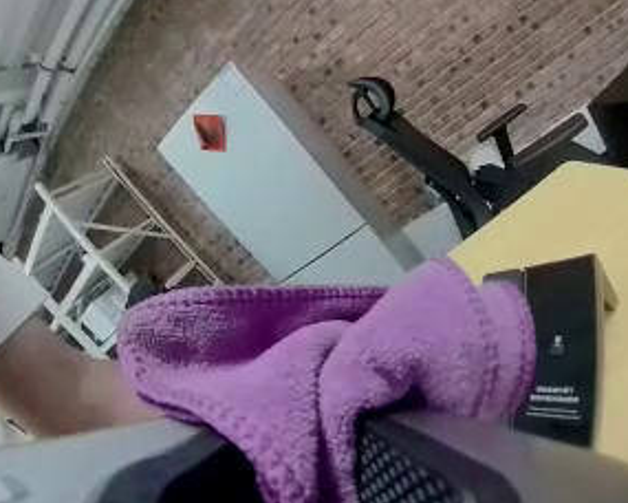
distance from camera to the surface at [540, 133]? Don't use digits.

One hundred thirty-three centimetres.

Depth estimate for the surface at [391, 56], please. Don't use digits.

One hundred thirty-three centimetres.

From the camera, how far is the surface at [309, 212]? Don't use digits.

One hundred nineteen centimetres.

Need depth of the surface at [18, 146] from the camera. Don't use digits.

One hundred seventy-two centimetres.

